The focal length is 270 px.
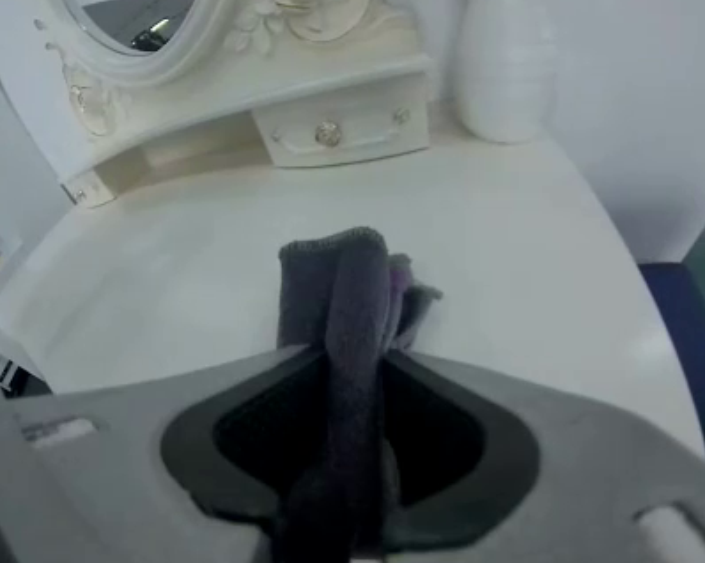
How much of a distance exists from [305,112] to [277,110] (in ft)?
0.102

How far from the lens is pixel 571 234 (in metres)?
0.144

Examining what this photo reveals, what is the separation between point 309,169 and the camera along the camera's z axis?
266 millimetres

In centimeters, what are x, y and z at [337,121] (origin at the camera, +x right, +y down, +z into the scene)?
(-1.4, -14.2, 20.9)

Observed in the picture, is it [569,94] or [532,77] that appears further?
[569,94]

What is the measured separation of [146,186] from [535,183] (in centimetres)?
56.7

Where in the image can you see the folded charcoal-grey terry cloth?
[339,277]

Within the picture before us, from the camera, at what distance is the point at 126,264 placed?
0.829 feet

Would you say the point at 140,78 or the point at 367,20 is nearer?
the point at 367,20

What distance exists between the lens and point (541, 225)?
154mm

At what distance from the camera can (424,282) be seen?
15.7 centimetres

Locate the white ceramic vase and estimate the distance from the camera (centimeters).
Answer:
(507, 25), 12.7 centimeters

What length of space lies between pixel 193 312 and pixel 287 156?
7.07 inches

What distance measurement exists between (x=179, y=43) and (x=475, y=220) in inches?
17.25

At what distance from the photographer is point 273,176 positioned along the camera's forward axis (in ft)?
0.910

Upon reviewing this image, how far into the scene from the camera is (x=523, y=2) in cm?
11.0

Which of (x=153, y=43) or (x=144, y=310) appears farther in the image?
(x=153, y=43)

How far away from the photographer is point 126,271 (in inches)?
9.60

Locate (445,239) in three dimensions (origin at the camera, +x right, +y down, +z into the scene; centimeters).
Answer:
(6.2, -2.6, 16.9)
